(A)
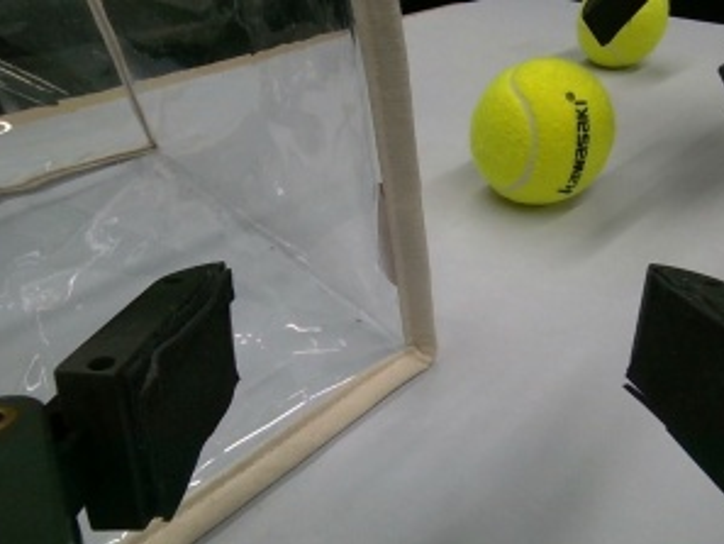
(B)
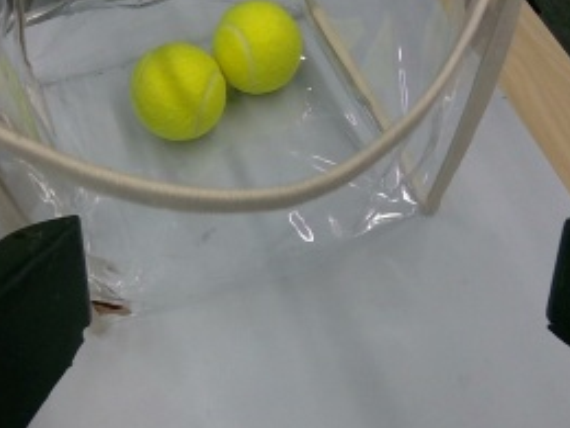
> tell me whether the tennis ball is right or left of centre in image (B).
Left
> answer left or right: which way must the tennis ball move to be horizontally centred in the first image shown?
Left
